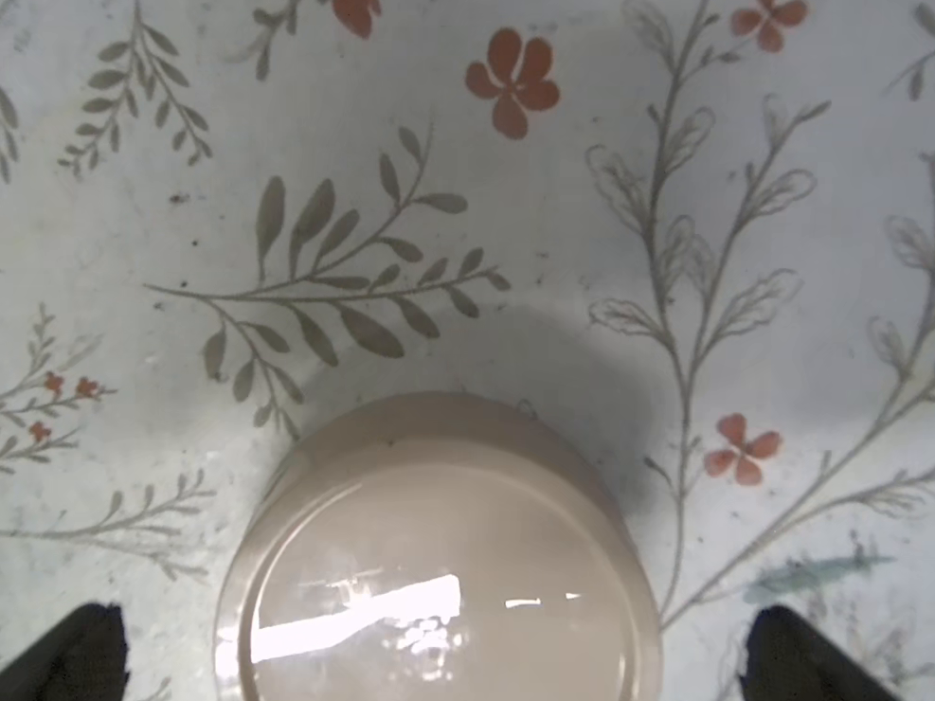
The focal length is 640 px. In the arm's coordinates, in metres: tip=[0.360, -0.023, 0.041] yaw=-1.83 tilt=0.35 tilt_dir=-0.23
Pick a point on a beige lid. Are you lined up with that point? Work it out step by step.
Beige lid: pixel (435, 679)
Spot straight below the gripper: (445, 586)
Error right in the image ≈ -0.002 m
Error up in the image ≈ -0.017 m
Image right, in the arm's axes = (cos(yaw), sin(yaw)) = (cos(-1.83), sin(-1.83)) = (-0.256, -0.967)
Image up, in the arm's axes = (-sin(yaw), cos(yaw)) = (0.967, -0.256)
Move = error right × image right + error up × image up = -0.002 × (-0.256, -0.967) + (-0.017) × (0.967, -0.256) = (-0.016, 0.006) m
Target = tip + move = (0.360, -0.023) + (-0.016, 0.006) = (0.344, -0.017) m
Distance to move = √((-0.016)² + 0.006²) = 0.017 m
Lined up (within 0.02 m)? 0.017 < 0.02, so yes
